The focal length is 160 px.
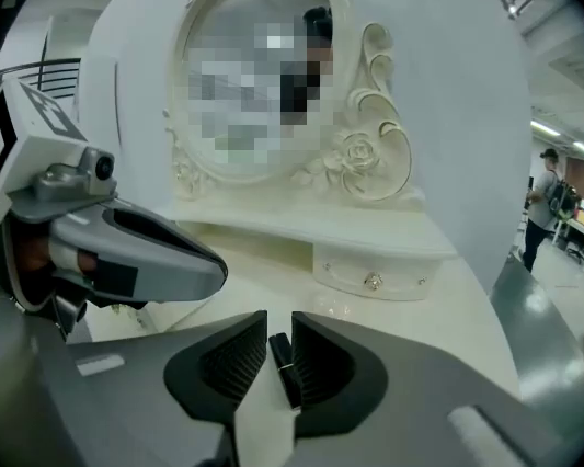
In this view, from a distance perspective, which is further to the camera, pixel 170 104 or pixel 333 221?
pixel 170 104

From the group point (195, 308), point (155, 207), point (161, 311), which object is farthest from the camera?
point (155, 207)

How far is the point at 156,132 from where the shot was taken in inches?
18.05

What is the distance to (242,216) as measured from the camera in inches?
11.74

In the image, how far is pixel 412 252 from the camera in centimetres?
16.0

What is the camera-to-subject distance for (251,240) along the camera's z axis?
15.71 inches

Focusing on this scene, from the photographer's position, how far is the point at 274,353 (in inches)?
5.80

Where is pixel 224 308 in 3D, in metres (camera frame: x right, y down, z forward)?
(-0.096, 0.107, 0.213)

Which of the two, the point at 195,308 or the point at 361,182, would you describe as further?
the point at 361,182

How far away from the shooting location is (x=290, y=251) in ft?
1.12

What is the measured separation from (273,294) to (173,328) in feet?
0.48

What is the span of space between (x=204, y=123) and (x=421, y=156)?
50.5 cm

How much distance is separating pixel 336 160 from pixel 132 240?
0.29 meters

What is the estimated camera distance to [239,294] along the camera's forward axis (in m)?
0.24

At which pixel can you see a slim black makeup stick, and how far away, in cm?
(283, 363), 13.2 cm

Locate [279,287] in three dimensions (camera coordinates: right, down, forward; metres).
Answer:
(-0.018, 0.085, 0.251)

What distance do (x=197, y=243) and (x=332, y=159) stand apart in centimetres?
25.6

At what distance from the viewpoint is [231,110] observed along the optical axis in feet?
1.07
